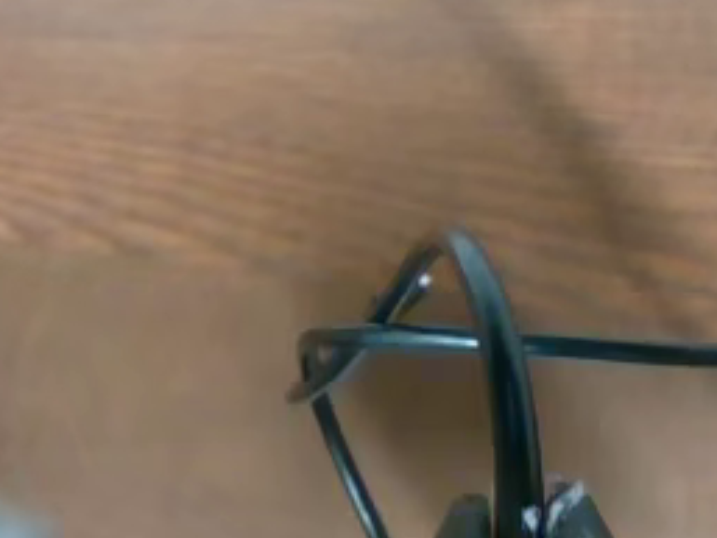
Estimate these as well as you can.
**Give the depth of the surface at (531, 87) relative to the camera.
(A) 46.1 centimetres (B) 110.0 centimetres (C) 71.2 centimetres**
(A)

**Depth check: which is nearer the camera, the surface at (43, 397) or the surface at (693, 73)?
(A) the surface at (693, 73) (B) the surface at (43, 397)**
(A)

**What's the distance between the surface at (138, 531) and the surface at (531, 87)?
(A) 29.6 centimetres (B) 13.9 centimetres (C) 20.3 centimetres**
(A)

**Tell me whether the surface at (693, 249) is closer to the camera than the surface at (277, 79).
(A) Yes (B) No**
(A)

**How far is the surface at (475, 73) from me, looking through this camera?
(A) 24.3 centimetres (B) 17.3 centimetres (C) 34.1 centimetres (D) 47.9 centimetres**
(D)

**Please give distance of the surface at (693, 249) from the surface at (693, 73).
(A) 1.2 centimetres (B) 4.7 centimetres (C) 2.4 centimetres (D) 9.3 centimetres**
(D)

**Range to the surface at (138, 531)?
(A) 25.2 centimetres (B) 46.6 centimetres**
(B)

